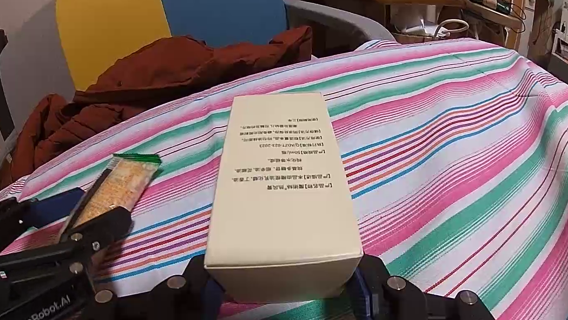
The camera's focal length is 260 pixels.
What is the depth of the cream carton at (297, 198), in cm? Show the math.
Physical span ≈ 5.0 cm
Edge pixels: (213, 200), (351, 197)
Span in the image = √((351 - 213)² + (200 - 197)²) = 138 px
Depth = focal length × physical span / span in the image = 260 × 5.0 / 138 = 9.4 cm
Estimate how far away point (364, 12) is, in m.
0.678
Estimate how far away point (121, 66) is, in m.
0.358
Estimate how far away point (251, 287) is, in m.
0.089
